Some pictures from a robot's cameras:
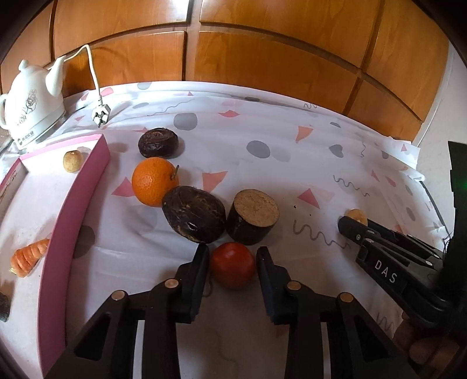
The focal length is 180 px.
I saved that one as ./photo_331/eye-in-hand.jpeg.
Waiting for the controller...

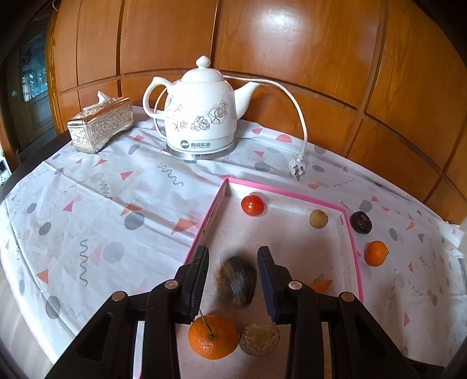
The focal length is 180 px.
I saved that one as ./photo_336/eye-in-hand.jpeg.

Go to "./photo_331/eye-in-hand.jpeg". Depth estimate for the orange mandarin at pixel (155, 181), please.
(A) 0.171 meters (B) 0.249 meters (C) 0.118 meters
C
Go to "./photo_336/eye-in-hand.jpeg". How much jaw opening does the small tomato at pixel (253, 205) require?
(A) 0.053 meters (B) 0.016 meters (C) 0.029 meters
C
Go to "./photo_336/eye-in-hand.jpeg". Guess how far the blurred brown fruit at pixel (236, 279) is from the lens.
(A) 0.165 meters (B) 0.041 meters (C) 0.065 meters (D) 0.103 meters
A
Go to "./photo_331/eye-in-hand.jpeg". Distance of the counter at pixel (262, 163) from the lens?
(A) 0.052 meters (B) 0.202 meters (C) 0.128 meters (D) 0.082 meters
B
